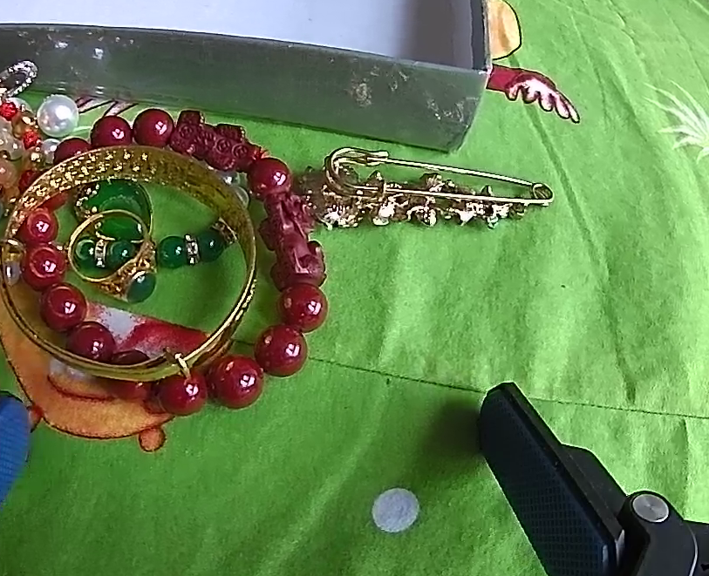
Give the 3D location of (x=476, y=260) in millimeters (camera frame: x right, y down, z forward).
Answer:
(33, -7, 142)

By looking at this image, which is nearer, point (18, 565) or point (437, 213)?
point (18, 565)

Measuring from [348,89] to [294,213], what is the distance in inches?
1.60

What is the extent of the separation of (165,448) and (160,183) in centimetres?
6.8

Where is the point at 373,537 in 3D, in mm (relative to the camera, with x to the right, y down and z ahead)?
(6, 52, 104)

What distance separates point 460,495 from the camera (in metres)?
0.11

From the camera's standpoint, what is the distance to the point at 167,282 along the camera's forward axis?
4.94 inches

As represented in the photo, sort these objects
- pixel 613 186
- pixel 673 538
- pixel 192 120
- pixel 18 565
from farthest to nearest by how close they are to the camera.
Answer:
pixel 613 186
pixel 192 120
pixel 18 565
pixel 673 538

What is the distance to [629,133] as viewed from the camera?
0.18 m

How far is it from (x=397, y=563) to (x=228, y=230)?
0.287ft

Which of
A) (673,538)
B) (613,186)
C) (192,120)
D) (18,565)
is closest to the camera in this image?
(673,538)

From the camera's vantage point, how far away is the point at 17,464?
0.307ft

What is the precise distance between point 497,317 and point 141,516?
0.10 meters

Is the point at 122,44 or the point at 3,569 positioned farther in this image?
the point at 122,44

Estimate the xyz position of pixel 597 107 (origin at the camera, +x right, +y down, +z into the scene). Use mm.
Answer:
(96, -66, 183)

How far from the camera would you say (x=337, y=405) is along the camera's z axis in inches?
4.62

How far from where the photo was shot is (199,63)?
138 mm

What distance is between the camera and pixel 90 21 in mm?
172

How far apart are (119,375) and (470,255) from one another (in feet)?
0.30

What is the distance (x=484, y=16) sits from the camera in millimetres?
142

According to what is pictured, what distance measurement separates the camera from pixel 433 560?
10.3 centimetres

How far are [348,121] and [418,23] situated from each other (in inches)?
2.69

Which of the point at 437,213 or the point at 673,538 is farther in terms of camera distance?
the point at 437,213
